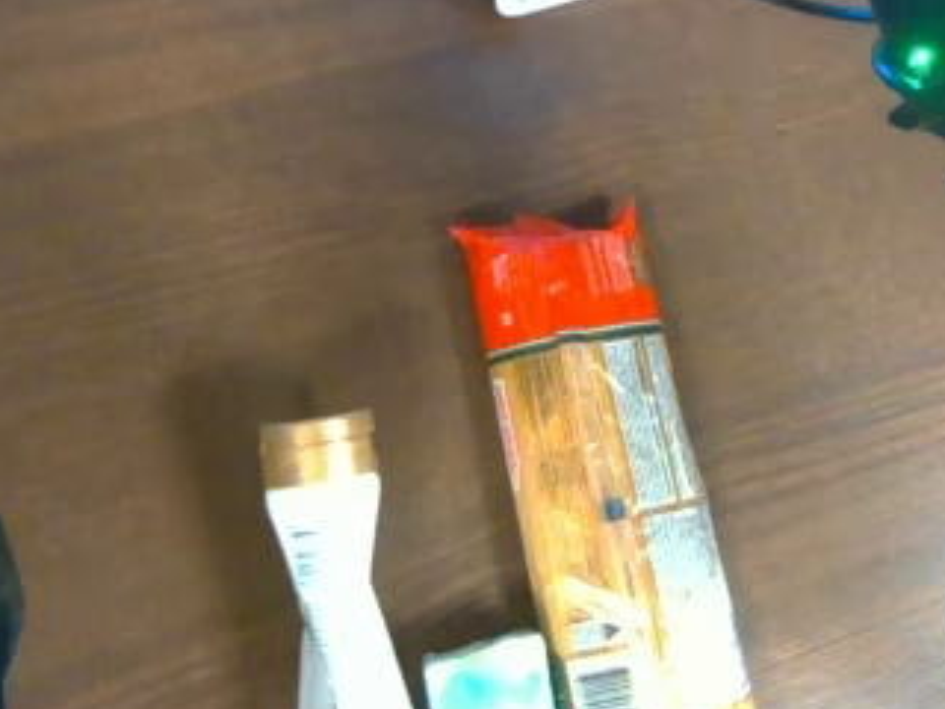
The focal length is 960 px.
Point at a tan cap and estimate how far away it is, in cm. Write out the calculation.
Position in the image: (320, 450)
Edge pixels: (261, 457), (369, 441)
Span in the image = √((369 − 261)² + (457 − 441)²) = 109 px
Real span ≈ 4.4 cm
Distance = focal length × real span / span in the image = 960 × 4.4 / 109 = 38.8 cm
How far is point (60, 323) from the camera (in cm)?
43.9
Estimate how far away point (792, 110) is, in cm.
53.2
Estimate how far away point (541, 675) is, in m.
0.399
